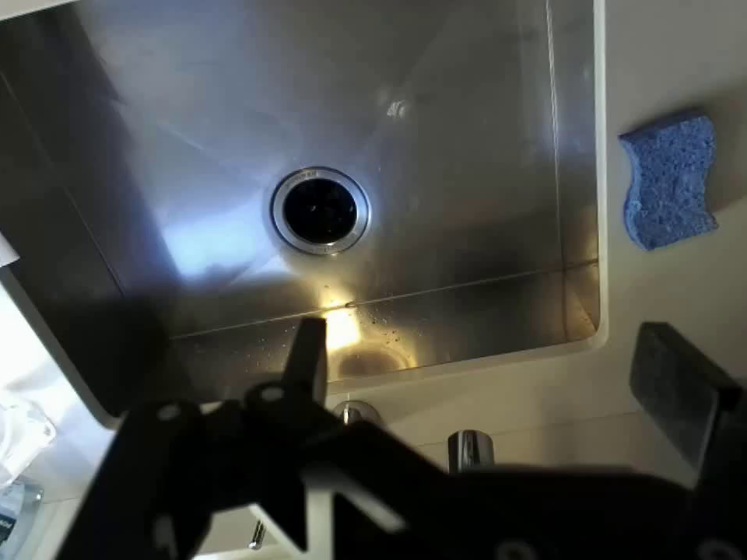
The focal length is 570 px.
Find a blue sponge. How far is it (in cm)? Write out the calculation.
Location: (671, 183)
Edges: (665, 115), (673, 243)
Size in the image = sqrt((673 - 665)^2 + (243 - 115)^2) = 128 px
Actual size: about 11.1 cm
Depth = focal length * actual size / size in the image = 570 * 11.1 / 128 = 49.4 cm
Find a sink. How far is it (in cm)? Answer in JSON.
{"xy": [461, 170], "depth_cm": 66.8}
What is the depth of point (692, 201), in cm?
48.2
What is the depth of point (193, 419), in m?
0.106
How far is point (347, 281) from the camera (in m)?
0.750
